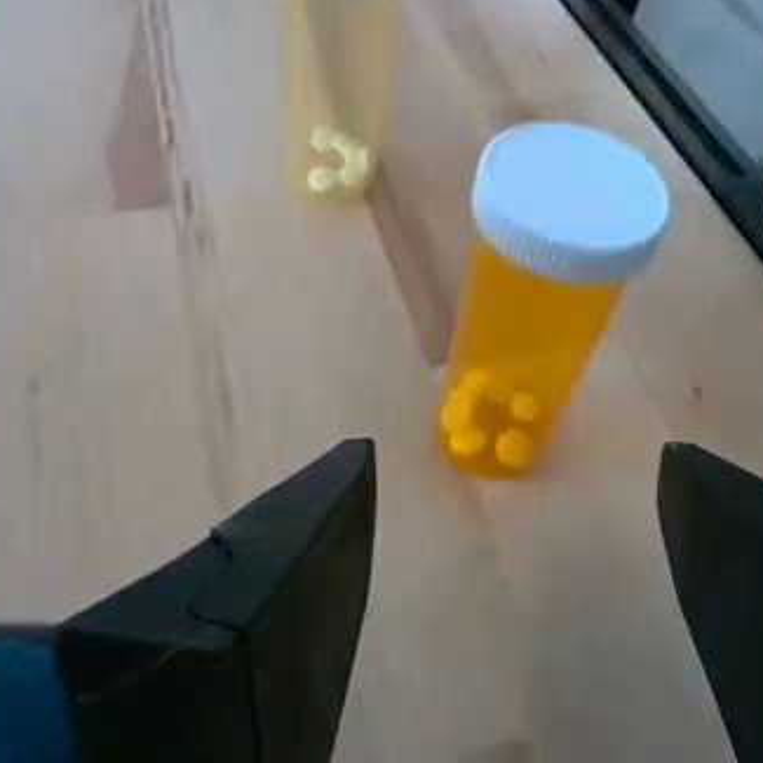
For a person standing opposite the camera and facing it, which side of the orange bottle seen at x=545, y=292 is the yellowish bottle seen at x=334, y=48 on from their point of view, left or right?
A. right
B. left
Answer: A
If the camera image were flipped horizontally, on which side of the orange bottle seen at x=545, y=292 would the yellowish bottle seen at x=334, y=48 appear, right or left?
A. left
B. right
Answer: B
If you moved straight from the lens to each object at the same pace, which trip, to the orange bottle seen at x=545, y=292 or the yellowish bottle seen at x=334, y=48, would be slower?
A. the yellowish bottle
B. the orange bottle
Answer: A
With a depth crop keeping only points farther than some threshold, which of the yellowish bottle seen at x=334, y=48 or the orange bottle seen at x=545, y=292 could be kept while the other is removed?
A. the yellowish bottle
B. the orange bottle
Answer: A
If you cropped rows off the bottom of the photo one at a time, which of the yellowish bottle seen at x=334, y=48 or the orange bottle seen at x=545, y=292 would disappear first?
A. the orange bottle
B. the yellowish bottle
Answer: A
